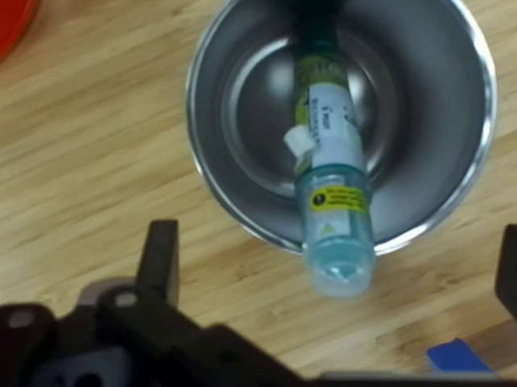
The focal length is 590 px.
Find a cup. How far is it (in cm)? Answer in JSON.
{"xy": [416, 54], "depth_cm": 20.5}
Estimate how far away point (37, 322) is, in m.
0.11
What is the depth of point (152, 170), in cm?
26.6
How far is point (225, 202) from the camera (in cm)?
17.3
